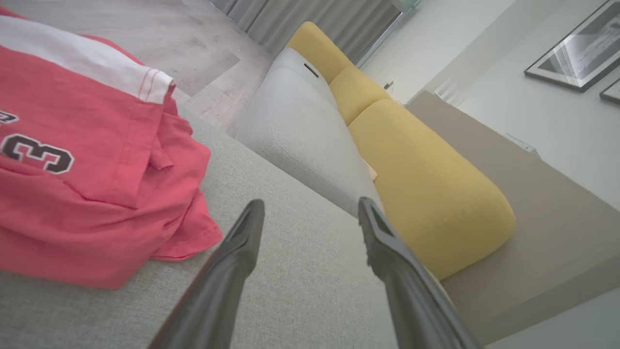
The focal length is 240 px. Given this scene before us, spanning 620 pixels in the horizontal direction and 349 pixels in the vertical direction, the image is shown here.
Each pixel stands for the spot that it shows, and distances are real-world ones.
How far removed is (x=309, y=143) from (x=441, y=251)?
0.594 meters

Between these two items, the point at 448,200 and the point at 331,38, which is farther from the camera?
the point at 331,38

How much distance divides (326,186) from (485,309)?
0.714m

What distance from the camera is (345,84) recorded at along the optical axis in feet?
7.362

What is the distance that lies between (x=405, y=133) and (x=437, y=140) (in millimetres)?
163

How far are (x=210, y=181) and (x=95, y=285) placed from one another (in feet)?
0.538

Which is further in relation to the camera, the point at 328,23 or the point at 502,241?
the point at 328,23

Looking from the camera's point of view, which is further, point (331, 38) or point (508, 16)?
point (331, 38)

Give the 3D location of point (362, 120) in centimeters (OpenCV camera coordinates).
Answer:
(35.1, -43.3, 158.6)

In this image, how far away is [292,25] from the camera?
10.254 feet

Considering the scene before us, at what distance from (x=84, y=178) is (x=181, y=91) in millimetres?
1156

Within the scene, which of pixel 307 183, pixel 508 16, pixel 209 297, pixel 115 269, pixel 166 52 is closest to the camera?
pixel 209 297

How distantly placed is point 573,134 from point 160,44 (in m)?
2.165

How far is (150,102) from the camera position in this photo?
0.574 feet

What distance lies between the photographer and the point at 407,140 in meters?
1.120

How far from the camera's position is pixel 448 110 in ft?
4.841

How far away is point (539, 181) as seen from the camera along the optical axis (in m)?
0.873

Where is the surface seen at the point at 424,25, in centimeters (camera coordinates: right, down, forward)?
(117.0, -163.4, 236.3)

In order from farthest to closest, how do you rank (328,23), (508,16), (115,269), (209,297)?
(328,23) > (508,16) > (115,269) > (209,297)

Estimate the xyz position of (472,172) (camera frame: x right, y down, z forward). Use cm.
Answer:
(57.1, -4.3, 82.1)

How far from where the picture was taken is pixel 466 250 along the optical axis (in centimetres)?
82.3

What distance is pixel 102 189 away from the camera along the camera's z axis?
14.3 cm

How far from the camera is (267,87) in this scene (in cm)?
115.1
